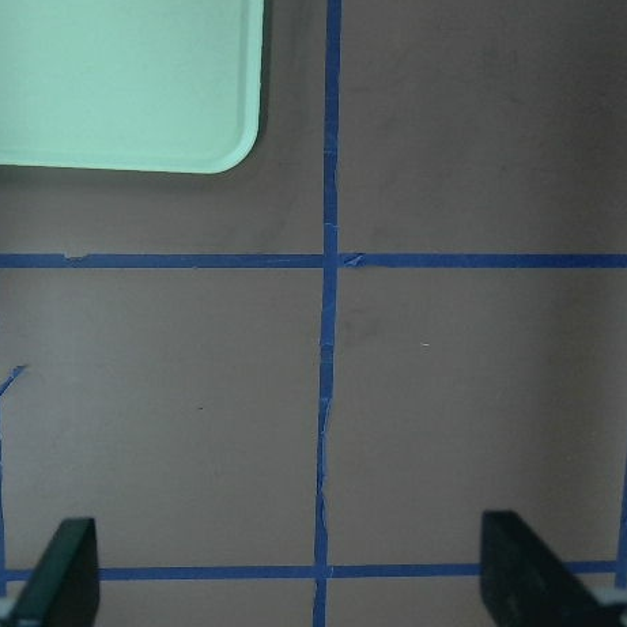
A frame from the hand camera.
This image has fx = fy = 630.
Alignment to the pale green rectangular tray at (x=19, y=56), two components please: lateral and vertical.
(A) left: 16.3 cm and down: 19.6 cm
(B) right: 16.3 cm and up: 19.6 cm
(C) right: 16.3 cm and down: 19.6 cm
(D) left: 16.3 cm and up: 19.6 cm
(D) left: 16.3 cm and up: 19.6 cm

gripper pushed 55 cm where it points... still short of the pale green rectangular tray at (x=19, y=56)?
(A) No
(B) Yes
(A) No

